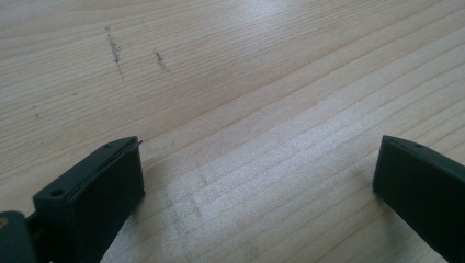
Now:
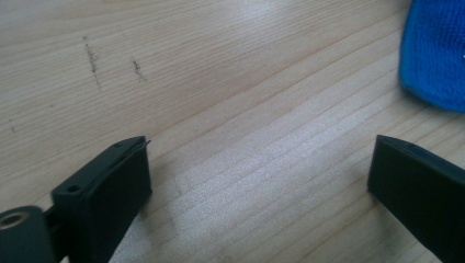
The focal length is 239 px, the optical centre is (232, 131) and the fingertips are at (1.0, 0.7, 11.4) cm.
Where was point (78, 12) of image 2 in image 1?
[100, 3]
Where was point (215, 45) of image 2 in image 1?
[237, 39]
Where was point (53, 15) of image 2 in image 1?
[75, 6]
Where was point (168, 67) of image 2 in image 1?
[191, 59]
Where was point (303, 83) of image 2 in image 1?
[326, 79]
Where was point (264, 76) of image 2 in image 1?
[287, 70]
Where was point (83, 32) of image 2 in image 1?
[106, 23]
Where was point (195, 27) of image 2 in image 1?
[217, 21]
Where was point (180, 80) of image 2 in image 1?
[203, 72]
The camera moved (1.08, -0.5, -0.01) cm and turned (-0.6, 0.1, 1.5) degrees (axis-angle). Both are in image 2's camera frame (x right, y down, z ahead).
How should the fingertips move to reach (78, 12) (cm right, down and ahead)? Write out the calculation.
Match in image 1: (100, 3)
Lens distortion: small
Without the rotation = (100, 3) rotated by (0.6, -0.1, -1.5) degrees = (95, 3)
Shift in x = 95 − 78 = 17 px
Pixels from centre = 95 − 232 = -137 px
Depth = (focal length × move right − pixels from centre × move ahead) / shift = (239 × 1.08 − (-137) × (-0.01)) / 17 = (258.12 − 1.37) / 17 = 256.75 / 17 = 15.1 cm
Right of the camera ≈ -9.9 cm
Down from the camera ≈ -7.6 cm
Offset = (right, down, depth) − fingertips = (-9.9, -7.6, 15.1) − (1.0, 0.7, 11.4) = (-10.9, -8.3, 3.7) cm
Would the fingertips close on that exact spot? no
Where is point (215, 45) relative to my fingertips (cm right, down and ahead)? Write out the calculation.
Match in image 1: (237, 39)
Lens distortion: small
Without the rotation = (237, 39) rotated by (0.6, -0.1, -1.5) degrees = (234, 36)
Shift in x = 234 − 215 = 19 px
Pixels from centre = 234 − 232 = 2 px
Depth = (focal length × move right − pixels from centre × move ahead) / shift = (239 × 1.08 − 2 × (-0.01)) / 19 = (258.12 − (-0.02)) / 19 = 258.14 / 19 = 13.6 cm
Right of the camera = (x − centre x) × depth / focal length = (215 − 232) × 13.6 / 239 = -1.0 cm
Down from the camera = (y − centre y) × depth / focal length = (45 − 131) × 13.6 / 239 = -4.9 cm
Offset = (right, down, depth) − fingertips = (-1.0, -4.9, 13.6) − (1.0, 0.7, 11.4) = (-2.0, -5.6, 2.2) cm
Would the fingertips close on that exact spot? no
